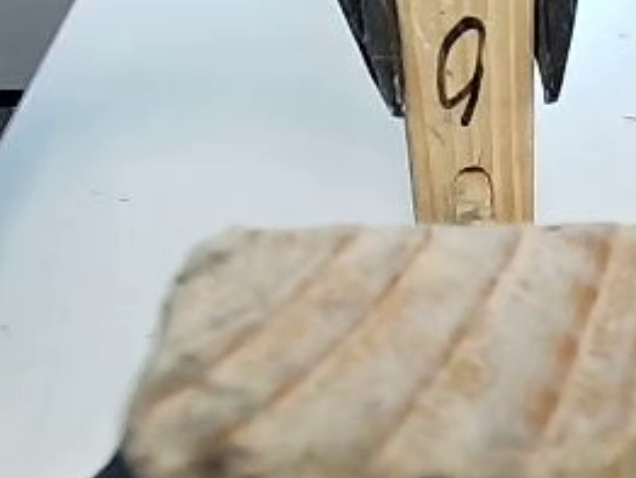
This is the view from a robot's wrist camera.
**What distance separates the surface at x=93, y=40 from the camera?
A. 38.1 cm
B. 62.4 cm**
B

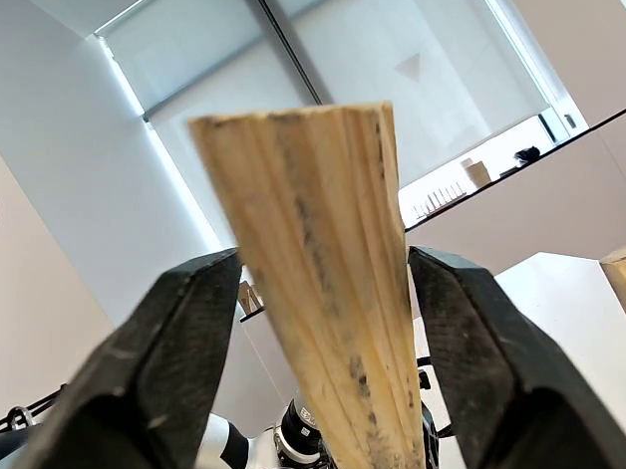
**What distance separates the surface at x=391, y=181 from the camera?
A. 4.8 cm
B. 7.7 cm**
B

